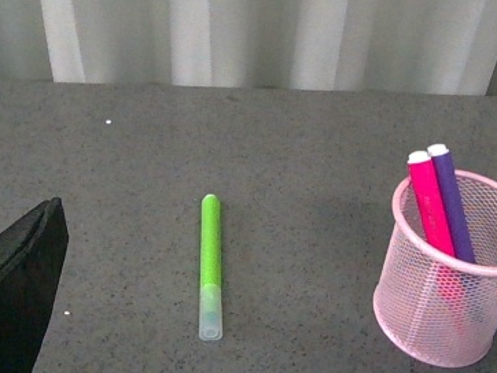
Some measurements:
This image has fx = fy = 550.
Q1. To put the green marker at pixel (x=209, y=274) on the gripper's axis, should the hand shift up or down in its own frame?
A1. Move down.

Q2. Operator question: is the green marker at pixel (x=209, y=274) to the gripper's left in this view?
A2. yes

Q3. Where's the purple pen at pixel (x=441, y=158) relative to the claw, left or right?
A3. Right, no doubt.

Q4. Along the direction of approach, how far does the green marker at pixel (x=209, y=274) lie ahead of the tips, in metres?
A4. Still 0.212 metres.

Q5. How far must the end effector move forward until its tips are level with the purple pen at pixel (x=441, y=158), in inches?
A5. That'd be 7.6 inches.

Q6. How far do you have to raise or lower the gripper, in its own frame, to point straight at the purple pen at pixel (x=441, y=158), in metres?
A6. Go 0.121 metres down.

